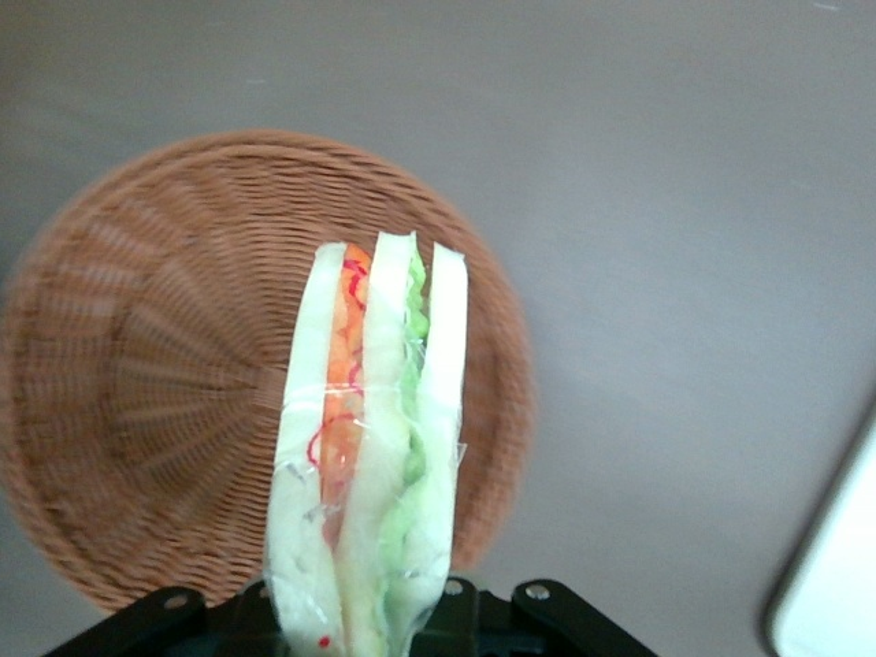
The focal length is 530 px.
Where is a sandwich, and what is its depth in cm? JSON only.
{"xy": [366, 452], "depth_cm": 10.3}
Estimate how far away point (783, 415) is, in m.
0.368
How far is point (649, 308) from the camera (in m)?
0.358
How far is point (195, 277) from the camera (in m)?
0.325
